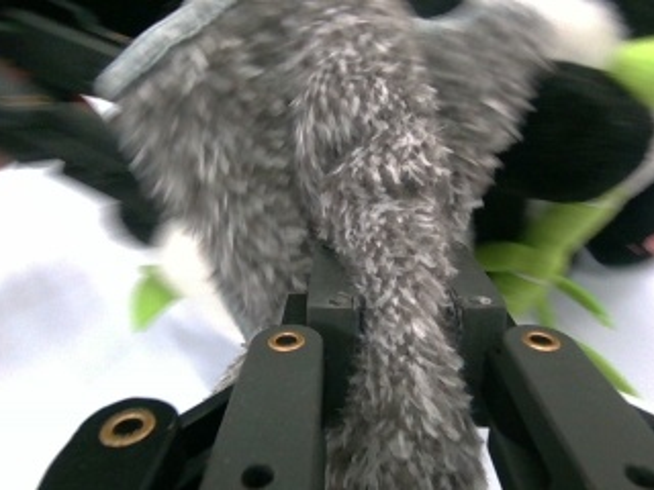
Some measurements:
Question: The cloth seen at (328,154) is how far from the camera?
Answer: 3.5 inches.

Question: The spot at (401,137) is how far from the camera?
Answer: 3.3 inches.

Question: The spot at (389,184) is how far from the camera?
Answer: 3.3 inches.

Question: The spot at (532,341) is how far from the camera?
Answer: 2.7 inches.

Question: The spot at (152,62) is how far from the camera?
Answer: 3.7 inches.

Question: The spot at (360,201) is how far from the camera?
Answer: 3.3 inches.

